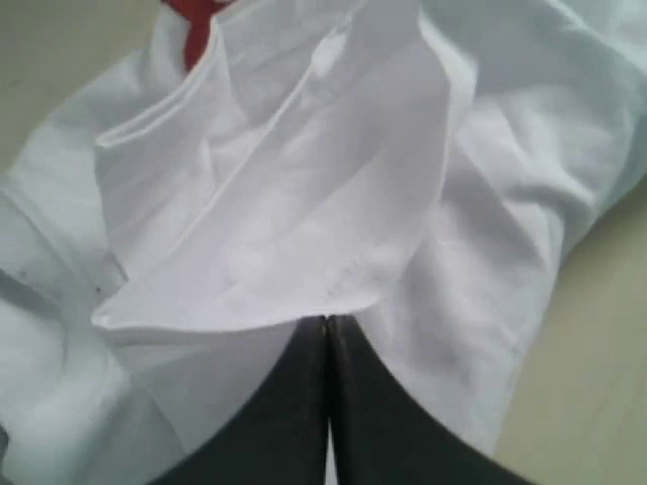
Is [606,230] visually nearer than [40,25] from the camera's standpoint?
Yes

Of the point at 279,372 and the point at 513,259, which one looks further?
the point at 513,259

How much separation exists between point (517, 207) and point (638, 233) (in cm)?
4.7

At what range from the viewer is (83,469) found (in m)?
0.168

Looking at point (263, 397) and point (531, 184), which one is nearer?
point (263, 397)

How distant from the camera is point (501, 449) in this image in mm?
167

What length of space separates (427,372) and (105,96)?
15.9 centimetres

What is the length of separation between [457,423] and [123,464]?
111 mm

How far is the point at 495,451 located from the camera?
0.548ft

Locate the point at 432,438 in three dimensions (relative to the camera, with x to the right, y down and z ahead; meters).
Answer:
(0.015, 0.030, 0.068)

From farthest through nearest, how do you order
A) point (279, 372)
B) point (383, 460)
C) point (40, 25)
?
1. point (40, 25)
2. point (279, 372)
3. point (383, 460)

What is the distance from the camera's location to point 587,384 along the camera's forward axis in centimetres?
16.9

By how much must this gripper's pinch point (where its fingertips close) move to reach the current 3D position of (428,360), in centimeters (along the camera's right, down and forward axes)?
(3.4, 1.5, 4.7)

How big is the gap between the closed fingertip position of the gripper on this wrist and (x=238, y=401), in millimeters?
61

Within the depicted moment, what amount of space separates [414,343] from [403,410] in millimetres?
96

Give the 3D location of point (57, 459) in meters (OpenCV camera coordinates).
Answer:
(-0.088, 0.080, 0.167)

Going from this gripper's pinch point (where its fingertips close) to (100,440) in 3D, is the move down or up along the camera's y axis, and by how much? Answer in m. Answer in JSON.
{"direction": "down", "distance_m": 0.042}

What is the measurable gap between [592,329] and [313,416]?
136 millimetres

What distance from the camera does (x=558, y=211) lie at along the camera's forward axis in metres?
0.172

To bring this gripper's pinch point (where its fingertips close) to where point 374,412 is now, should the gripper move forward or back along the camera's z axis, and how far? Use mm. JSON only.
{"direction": "back", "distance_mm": 44}

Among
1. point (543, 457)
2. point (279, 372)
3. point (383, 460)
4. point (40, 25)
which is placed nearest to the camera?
point (383, 460)

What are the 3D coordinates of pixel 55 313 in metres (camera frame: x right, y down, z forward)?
(-0.096, 0.034, 0.181)

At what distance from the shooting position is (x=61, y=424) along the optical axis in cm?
17.0

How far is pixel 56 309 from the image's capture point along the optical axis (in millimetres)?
181

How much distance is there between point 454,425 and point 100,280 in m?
0.131

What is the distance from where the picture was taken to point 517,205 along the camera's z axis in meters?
0.171

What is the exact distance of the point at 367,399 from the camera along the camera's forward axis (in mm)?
80
